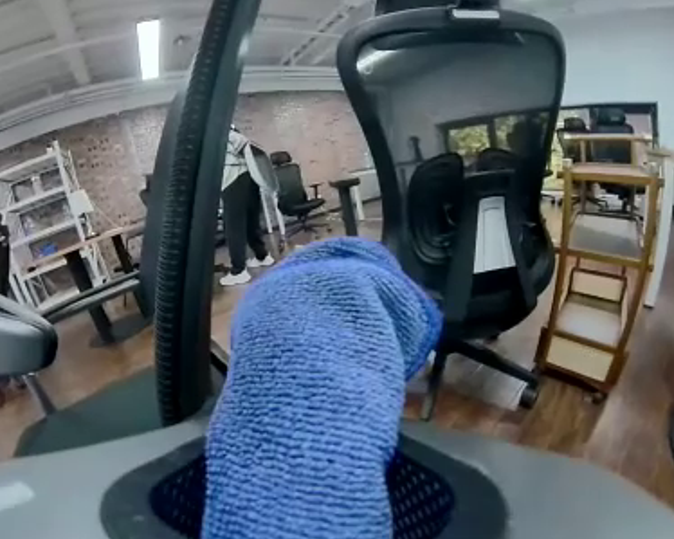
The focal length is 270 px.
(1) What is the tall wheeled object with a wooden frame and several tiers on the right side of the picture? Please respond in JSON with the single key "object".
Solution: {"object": "shelf cart"}
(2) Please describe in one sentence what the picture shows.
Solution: The picture shows a wide-angle view of an office-like room with a blue cloth in the foreground, black office chairs, shelving, a wooden floor and a person standing in the background.
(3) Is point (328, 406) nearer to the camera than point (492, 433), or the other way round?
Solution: point (328, 406)
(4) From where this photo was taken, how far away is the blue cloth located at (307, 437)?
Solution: 5.2 centimeters
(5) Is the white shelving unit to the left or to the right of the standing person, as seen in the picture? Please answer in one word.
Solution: Left
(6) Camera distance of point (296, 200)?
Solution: 355.2 centimeters
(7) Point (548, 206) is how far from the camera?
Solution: 302.4 centimeters
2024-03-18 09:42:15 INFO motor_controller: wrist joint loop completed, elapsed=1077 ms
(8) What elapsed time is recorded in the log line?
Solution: 1077 ms
